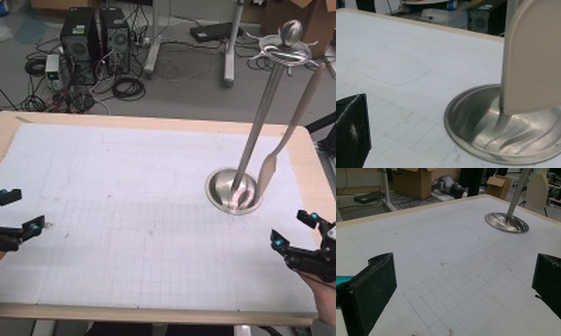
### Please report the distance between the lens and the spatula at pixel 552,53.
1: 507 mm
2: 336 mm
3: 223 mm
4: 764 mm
3

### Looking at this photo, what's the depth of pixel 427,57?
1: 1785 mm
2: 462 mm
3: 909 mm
2

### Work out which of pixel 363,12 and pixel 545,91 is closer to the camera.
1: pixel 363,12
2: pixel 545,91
2

